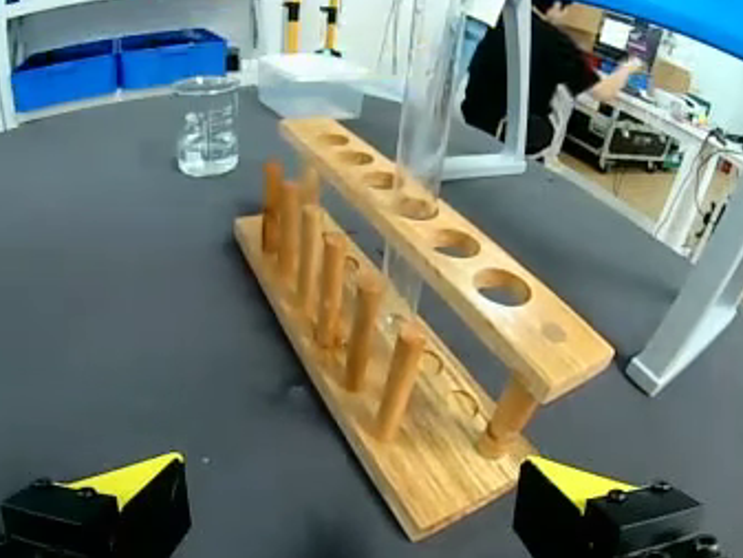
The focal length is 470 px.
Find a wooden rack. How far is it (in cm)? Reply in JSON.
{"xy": [442, 451], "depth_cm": 18.8}
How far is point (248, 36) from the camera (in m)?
2.041
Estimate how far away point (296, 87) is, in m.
0.513
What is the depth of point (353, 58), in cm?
236.9
